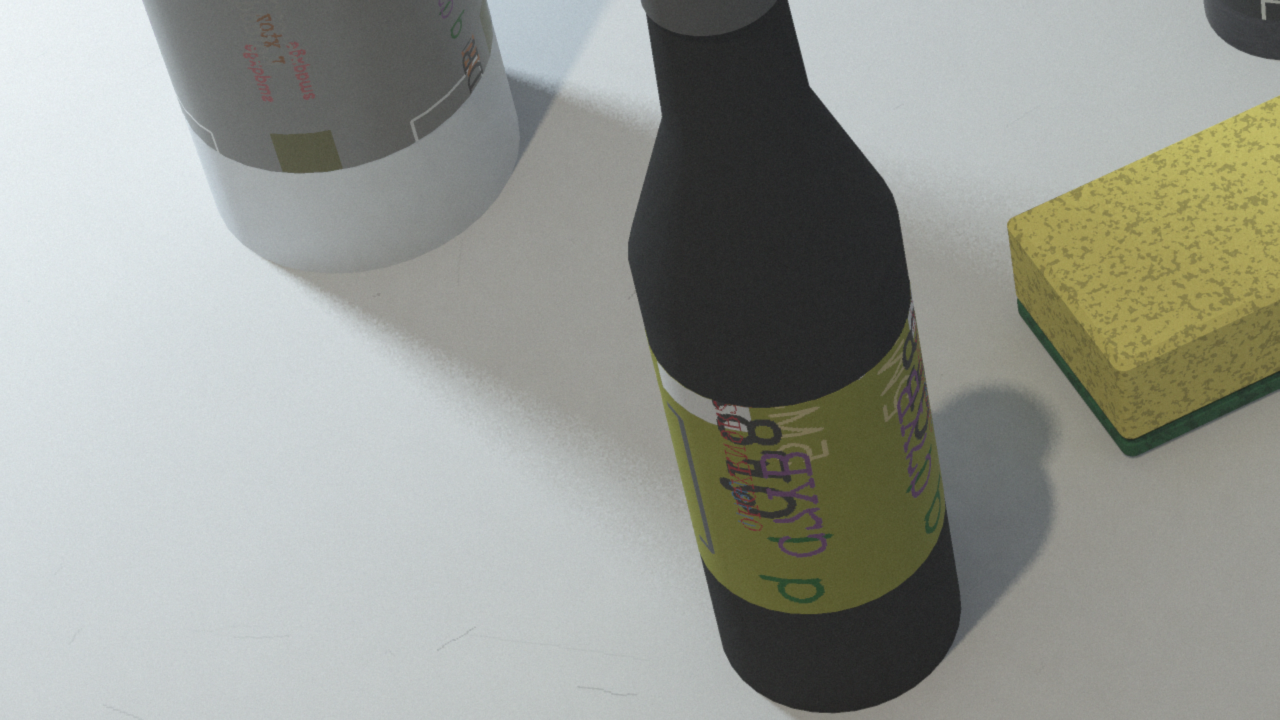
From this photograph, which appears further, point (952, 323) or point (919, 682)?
point (952, 323)

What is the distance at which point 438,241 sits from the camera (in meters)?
1.031

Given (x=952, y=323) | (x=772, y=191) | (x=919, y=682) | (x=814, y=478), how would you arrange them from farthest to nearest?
(x=952, y=323) > (x=919, y=682) > (x=814, y=478) > (x=772, y=191)

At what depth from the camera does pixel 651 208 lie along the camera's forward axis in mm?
809

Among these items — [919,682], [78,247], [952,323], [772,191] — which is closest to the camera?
[772,191]

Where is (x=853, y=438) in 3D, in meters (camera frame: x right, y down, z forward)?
(0.047, 0.017, 0.837)

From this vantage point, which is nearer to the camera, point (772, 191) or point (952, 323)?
point (772, 191)

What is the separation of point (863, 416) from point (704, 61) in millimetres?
106

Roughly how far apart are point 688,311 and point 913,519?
0.094 meters

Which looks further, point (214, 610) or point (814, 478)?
point (214, 610)

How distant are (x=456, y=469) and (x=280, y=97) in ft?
0.351

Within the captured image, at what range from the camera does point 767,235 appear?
795 millimetres

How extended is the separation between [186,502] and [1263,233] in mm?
286

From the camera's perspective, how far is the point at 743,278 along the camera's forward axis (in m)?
0.800

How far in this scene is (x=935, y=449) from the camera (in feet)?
2.878

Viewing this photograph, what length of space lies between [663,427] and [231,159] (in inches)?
5.49

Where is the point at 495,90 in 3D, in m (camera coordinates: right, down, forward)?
(-0.039, -0.073, 1.028)

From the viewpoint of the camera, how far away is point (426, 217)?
1023 millimetres

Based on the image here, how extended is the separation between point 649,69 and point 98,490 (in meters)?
0.199

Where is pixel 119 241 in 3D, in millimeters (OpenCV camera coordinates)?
(-145, -33, 1054)

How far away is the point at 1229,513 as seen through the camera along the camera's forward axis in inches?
36.61

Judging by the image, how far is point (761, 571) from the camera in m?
0.872

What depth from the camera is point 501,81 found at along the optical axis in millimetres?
1034
